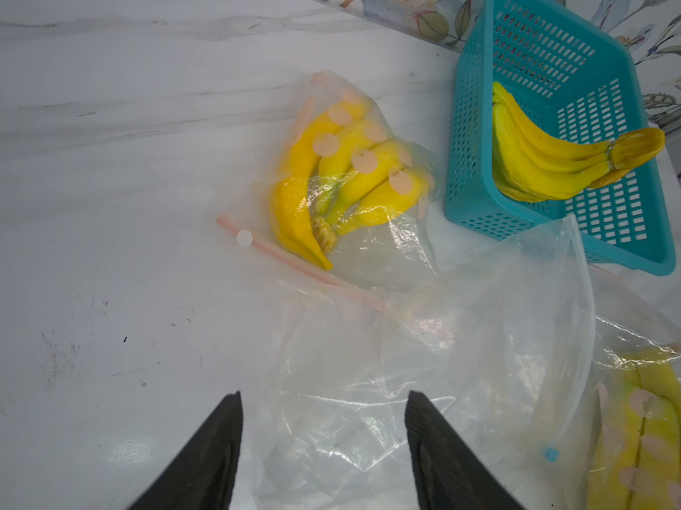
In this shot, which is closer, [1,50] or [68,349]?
[68,349]

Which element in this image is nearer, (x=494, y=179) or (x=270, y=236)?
(x=270, y=236)

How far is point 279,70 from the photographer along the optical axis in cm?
35.6

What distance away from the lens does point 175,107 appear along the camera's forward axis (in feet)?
0.983

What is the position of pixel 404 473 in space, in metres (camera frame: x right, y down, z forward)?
(0.061, 0.197, 0.284)

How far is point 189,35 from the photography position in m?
0.328

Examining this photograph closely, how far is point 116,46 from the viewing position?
29.6cm

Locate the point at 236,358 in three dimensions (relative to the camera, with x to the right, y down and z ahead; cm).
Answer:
(-9.6, 8.9, 26.1)

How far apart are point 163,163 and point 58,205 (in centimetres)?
9.4

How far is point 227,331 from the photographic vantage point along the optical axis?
0.263m

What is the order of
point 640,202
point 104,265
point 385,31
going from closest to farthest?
1. point 104,265
2. point 640,202
3. point 385,31

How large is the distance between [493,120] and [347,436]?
0.342 meters

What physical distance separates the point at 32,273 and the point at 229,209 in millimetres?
167

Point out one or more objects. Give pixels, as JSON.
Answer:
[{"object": "tiny blue slider", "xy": [551, 454]}]

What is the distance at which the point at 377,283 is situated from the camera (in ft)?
1.066

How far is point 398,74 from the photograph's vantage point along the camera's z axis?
42.4 cm

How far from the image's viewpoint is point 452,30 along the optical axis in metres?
0.486

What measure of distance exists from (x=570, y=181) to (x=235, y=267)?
0.403m
